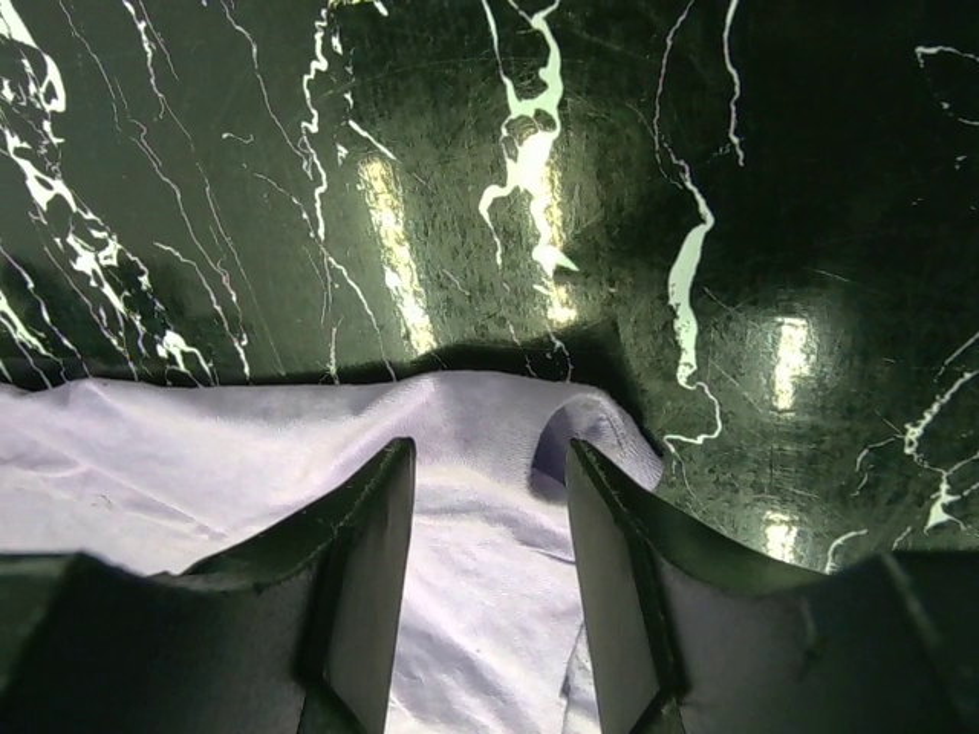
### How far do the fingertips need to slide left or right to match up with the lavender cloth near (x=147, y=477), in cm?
Left 19.0 cm.

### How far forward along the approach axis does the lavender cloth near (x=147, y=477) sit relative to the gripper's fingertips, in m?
About 0.087 m.

